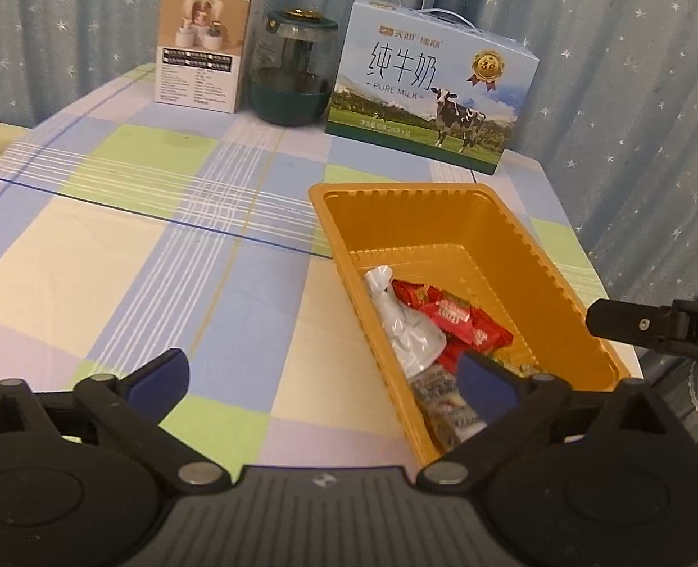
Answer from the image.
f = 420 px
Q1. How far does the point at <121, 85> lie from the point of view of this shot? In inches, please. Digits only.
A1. 22.7

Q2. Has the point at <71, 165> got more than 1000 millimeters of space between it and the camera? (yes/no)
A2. No

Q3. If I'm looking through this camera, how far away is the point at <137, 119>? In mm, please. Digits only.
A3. 511

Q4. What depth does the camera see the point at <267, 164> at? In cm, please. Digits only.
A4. 50.2

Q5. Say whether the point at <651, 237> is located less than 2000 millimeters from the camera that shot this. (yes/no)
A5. Yes

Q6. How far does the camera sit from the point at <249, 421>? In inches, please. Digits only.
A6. 11.0

